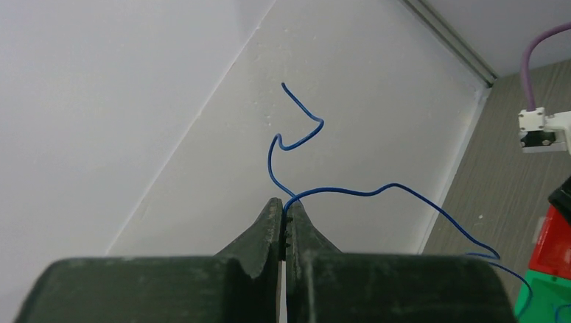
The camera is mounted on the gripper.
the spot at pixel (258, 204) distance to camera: 62.7 cm.
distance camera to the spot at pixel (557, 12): 62.9 cm.
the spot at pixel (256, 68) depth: 63.7 cm.
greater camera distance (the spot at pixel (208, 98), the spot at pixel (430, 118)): The spot at pixel (430, 118).
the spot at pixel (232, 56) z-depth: 62.2 cm.
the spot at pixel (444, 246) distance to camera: 68.6 cm.
